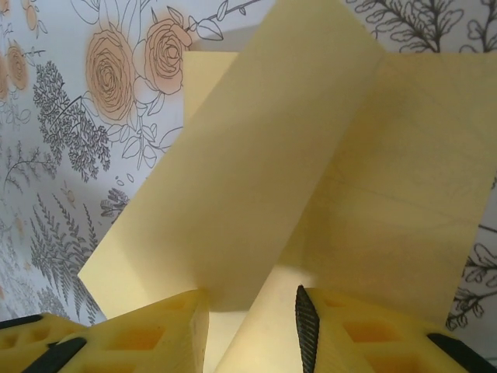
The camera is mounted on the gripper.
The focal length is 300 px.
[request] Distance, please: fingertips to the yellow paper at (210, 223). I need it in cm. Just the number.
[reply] 2.9
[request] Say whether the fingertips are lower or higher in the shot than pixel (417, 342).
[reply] higher
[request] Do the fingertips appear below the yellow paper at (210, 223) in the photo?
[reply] yes
